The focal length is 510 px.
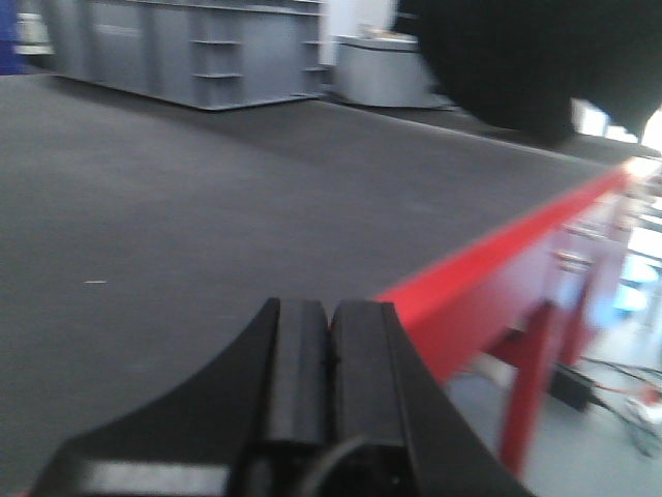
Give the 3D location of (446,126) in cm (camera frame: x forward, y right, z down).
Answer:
(108.1, 26.5, -20.3)

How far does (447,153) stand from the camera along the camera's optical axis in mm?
877

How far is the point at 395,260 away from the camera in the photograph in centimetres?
47.0

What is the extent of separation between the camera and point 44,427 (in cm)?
25.1

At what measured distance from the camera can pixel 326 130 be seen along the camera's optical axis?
3.128ft

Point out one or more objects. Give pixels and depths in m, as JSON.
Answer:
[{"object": "grey crates", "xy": [198, 53], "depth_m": 0.977}]

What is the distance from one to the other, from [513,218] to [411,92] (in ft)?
2.35

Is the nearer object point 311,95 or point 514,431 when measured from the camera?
point 514,431

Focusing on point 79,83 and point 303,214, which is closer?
point 303,214

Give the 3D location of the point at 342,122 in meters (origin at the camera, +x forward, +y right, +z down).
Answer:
(1.037, 0.046, -0.204)

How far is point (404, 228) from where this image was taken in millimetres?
542

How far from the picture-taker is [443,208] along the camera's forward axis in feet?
2.02

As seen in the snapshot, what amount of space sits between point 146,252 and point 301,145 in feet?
1.46

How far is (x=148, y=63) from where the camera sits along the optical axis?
1063mm

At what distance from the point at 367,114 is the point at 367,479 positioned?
1.12 meters

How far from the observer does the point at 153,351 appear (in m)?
0.31

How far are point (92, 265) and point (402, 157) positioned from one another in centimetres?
54.0

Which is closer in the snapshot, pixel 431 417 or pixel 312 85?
pixel 431 417
